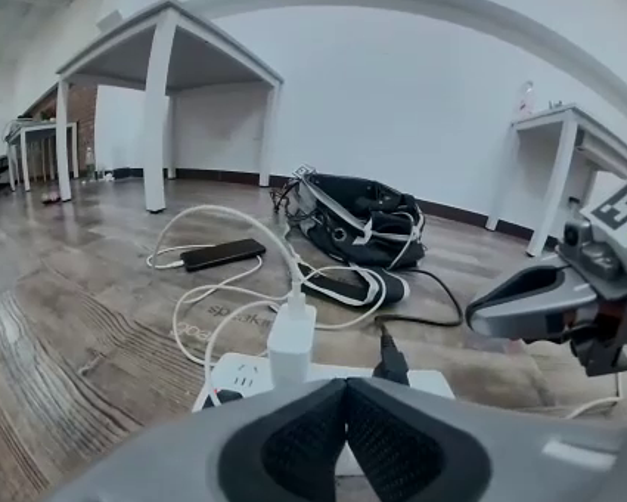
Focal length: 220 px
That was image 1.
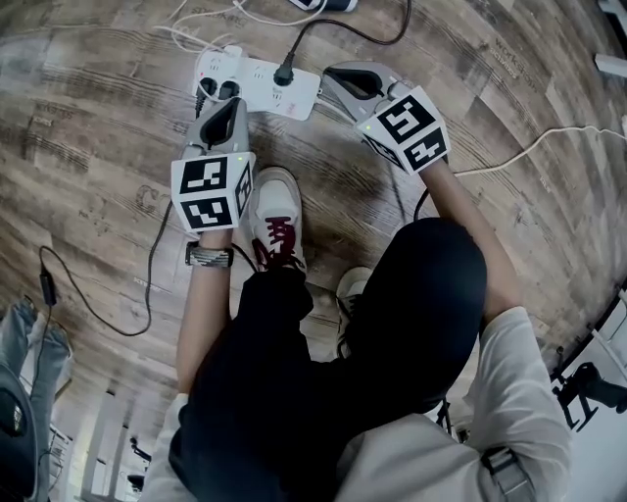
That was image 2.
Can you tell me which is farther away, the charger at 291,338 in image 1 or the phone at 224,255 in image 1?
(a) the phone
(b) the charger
a
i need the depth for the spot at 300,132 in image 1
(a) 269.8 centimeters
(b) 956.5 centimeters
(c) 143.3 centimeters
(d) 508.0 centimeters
c
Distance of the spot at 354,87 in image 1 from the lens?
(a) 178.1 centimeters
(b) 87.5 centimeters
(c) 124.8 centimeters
c
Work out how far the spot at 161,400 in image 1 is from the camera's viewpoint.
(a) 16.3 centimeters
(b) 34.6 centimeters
a
